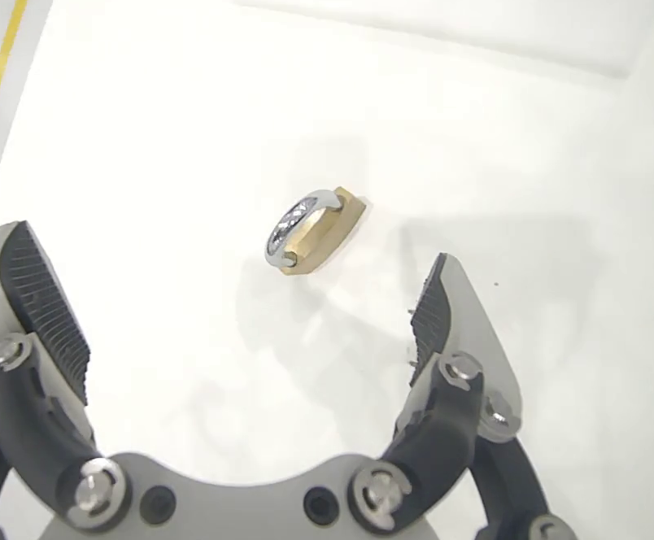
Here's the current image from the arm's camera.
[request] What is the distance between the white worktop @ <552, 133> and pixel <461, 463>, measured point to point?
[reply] 15.1 centimeters
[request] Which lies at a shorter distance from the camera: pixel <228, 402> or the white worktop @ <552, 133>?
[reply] the white worktop @ <552, 133>
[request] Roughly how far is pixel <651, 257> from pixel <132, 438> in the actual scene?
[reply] 28.0 centimeters
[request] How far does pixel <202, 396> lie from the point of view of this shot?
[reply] 22.2 centimeters
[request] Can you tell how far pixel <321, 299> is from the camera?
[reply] 20.1 centimeters
